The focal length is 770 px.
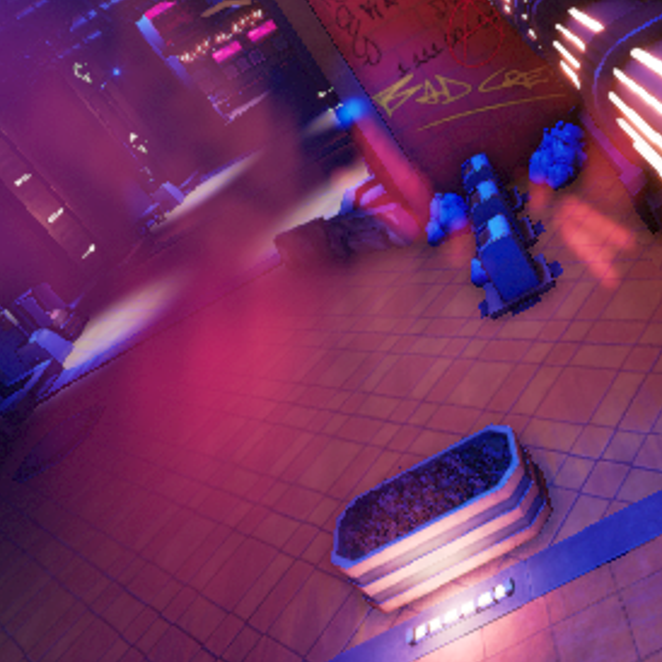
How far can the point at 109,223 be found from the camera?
112ft

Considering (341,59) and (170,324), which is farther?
(170,324)

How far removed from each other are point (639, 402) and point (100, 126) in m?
32.4

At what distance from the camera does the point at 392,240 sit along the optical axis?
661 inches

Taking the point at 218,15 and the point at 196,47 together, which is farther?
the point at 196,47

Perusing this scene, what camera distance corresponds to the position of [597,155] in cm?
1442

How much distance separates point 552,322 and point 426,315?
3.03m

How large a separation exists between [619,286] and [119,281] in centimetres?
2281

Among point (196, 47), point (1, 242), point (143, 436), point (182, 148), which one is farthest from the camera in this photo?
point (196, 47)

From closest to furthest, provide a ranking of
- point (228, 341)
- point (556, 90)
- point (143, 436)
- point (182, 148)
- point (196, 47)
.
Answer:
point (556, 90)
point (143, 436)
point (228, 341)
point (182, 148)
point (196, 47)

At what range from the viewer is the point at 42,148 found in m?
32.5

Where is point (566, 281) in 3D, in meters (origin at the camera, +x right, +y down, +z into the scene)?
(3.68, -0.78, 11.59)

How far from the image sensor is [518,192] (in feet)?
49.5

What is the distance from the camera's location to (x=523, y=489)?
800 cm

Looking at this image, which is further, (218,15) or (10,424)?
(218,15)

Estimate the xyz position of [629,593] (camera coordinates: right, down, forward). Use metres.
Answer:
(2.73, 2.34, 6.99)

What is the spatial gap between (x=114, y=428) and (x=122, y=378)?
2.76 metres

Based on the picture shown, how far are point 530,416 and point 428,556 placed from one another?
237 cm

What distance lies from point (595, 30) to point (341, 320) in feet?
37.7

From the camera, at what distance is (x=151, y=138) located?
1558 inches

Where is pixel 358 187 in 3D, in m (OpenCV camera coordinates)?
(0.84, -3.95, 20.82)

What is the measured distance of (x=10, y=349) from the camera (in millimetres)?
26333

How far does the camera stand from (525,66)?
14.7 metres
